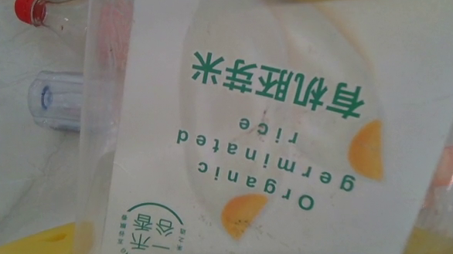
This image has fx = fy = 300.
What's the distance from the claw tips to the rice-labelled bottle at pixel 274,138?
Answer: 4.8 cm
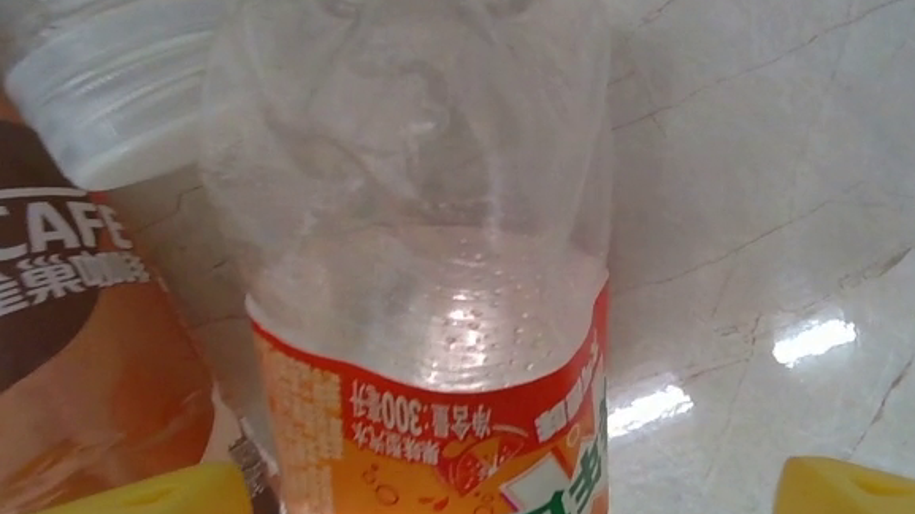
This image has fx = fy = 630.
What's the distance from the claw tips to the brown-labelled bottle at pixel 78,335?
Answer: 7.3 cm
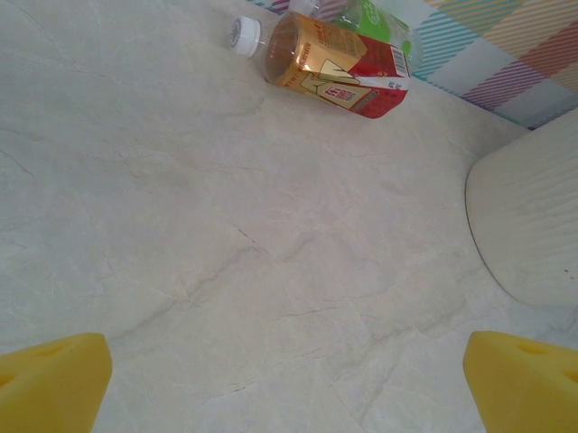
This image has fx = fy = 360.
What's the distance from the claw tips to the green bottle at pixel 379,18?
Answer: 39.4 cm
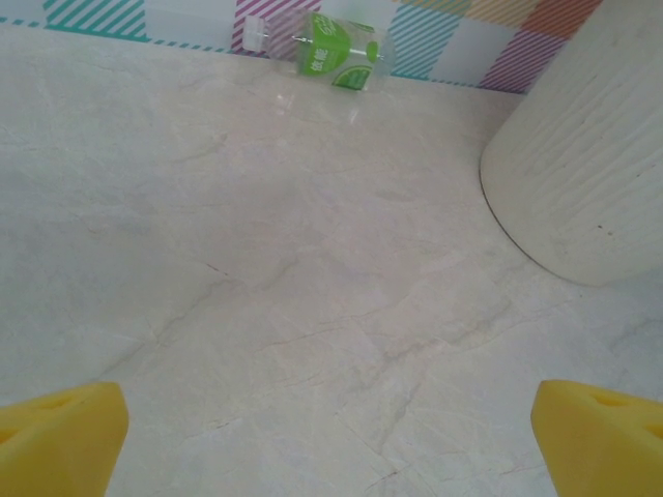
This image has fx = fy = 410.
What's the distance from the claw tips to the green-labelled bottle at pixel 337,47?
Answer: 40.2 cm
